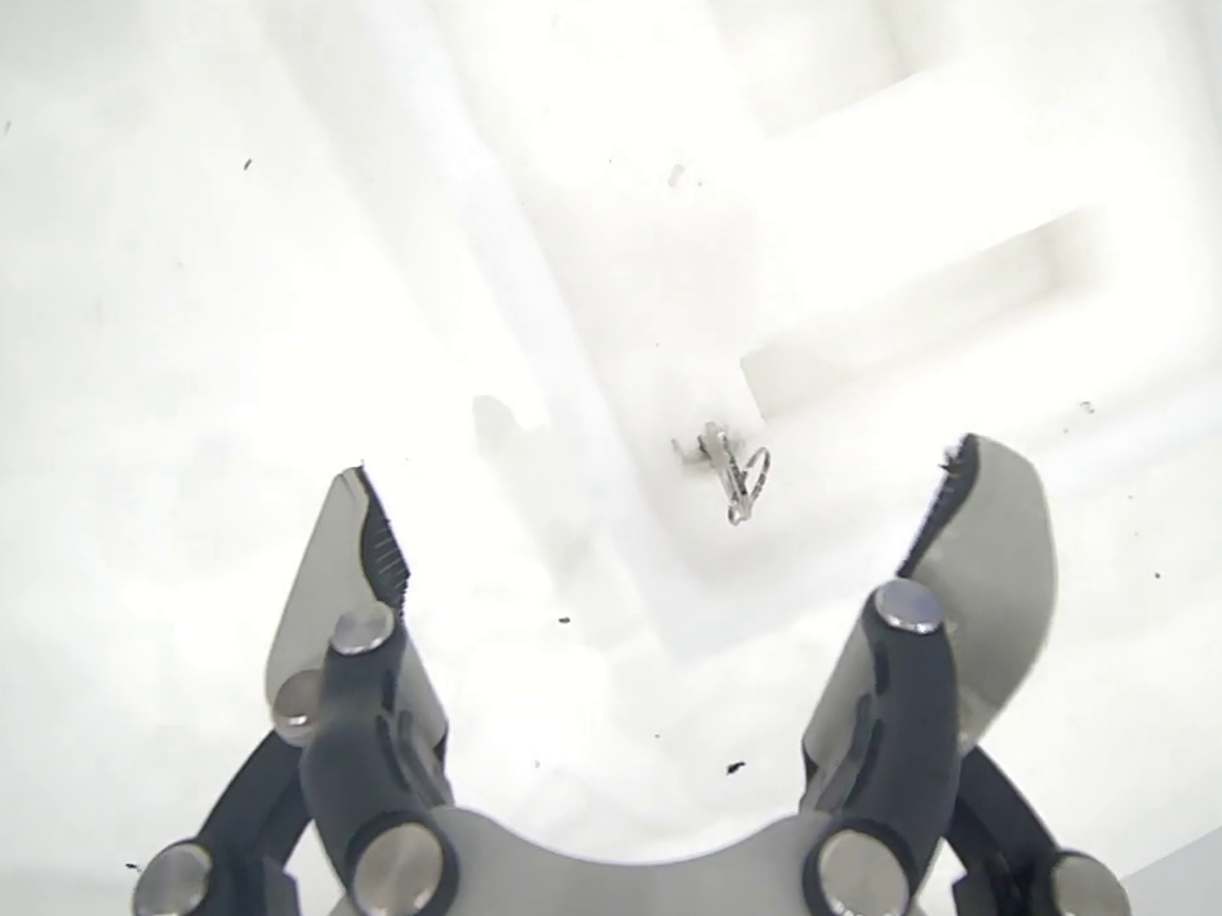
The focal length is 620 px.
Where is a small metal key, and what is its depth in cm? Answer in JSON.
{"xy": [731, 466], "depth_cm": 16.8}
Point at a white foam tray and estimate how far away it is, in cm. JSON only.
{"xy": [1137, 53], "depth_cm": 14.4}
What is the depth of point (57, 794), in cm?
23.1
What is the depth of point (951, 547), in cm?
8.5
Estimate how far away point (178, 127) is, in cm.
17.4
